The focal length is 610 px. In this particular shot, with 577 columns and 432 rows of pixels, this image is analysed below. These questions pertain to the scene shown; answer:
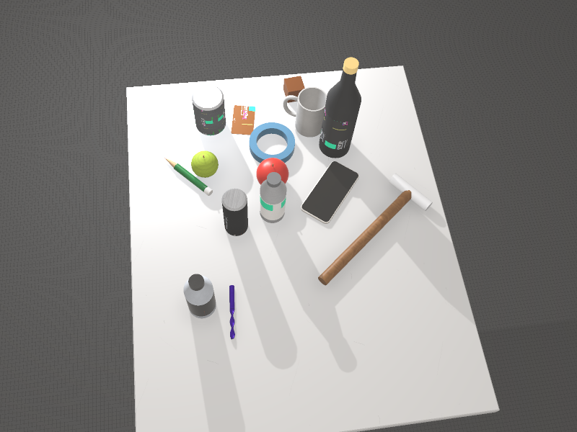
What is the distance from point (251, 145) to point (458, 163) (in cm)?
103.2

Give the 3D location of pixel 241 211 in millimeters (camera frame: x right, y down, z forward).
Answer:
(-98, -10, 1259)

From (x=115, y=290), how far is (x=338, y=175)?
2.934ft

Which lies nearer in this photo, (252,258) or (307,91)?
(252,258)

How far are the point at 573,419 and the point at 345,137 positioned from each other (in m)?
1.155

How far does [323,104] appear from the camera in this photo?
4.769 ft

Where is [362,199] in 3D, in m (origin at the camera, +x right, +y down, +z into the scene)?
(0.174, -0.038, 1.422)

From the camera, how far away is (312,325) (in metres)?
1.282

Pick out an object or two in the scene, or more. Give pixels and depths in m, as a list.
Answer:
- can (235, 212): 1.253 m
- bottle (272, 198): 1.282 m
- card (243, 119): 1.505 m

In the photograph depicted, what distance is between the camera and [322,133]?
56.04 inches

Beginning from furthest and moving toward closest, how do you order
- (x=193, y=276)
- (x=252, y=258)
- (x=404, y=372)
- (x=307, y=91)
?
(x=307, y=91) > (x=252, y=258) > (x=404, y=372) > (x=193, y=276)

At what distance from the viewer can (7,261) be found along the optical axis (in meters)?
1.954

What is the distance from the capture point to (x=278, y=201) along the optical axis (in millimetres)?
1294

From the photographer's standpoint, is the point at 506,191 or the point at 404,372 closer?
the point at 404,372

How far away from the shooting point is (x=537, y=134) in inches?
89.50

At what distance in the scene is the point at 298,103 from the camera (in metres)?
1.412

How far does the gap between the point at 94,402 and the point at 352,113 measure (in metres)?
1.142

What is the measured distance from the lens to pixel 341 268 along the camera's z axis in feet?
4.338
